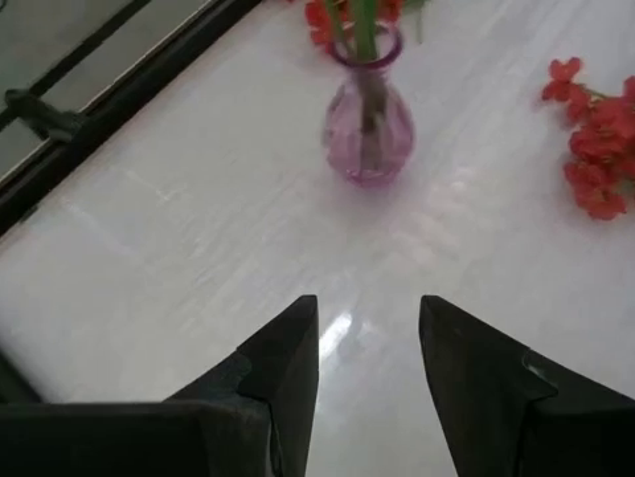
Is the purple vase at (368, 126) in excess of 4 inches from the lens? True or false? True
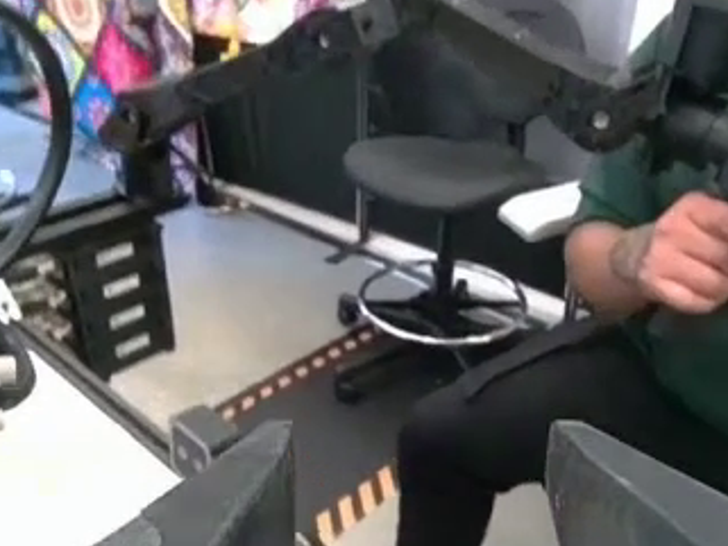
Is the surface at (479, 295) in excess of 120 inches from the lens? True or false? False
